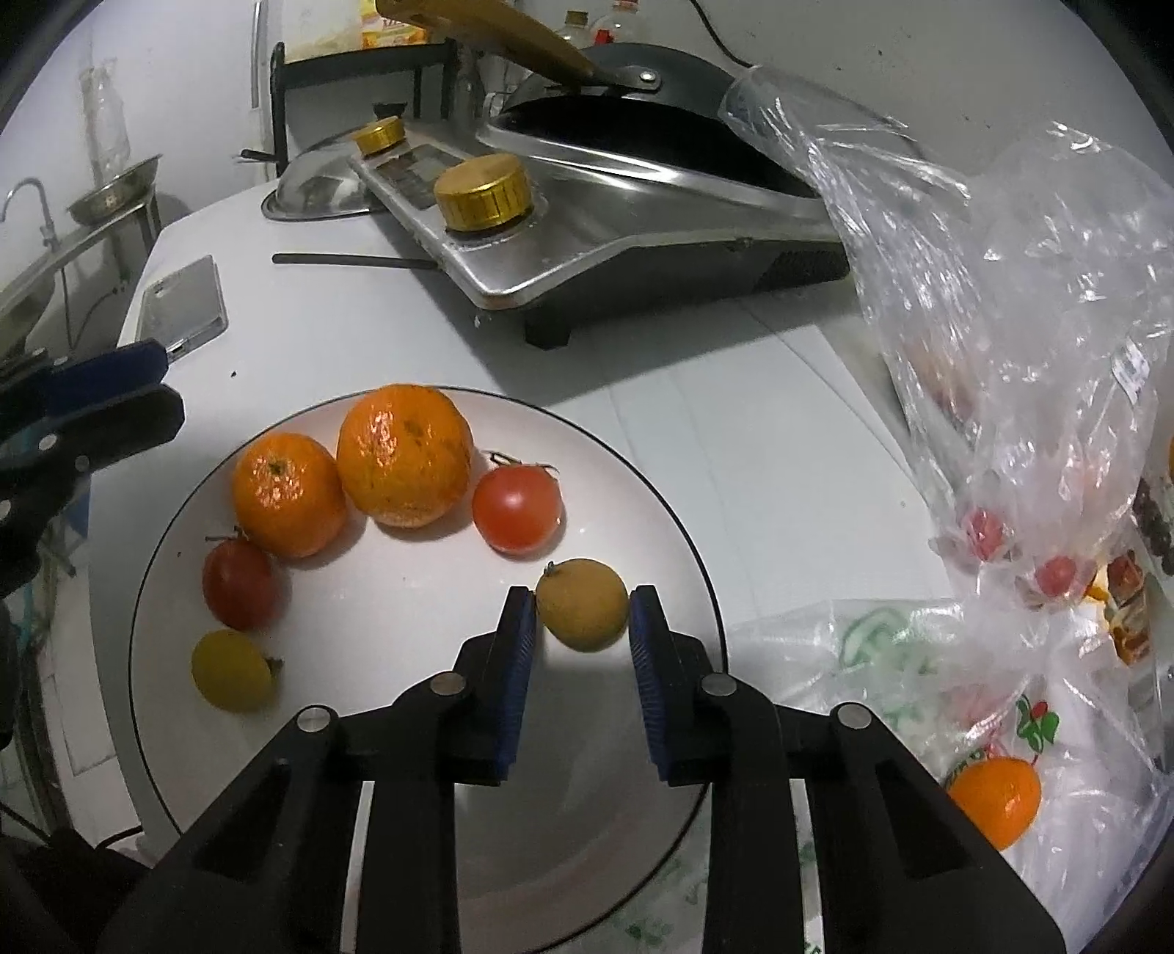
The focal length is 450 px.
> How far are the white plate at x=412, y=624 and the small yellow fruit at x=233, y=668 from each other?
The estimated distance from the small yellow fruit at x=233, y=668 to the white plate at x=412, y=624 is 5.9 cm.
> Which of the two, the small yellow-brown fruit at x=584, y=621 or the red tomato at x=518, y=507, is further from the camera?
In this photo, of the small yellow-brown fruit at x=584, y=621 and the red tomato at x=518, y=507, the more distant one is the red tomato.
> How far apart, point to point, are the darker tomato at x=239, y=584 and the red tomato at x=518, y=507?
distance from the darker tomato at x=239, y=584 to the red tomato at x=518, y=507 is roughly 9.1 cm
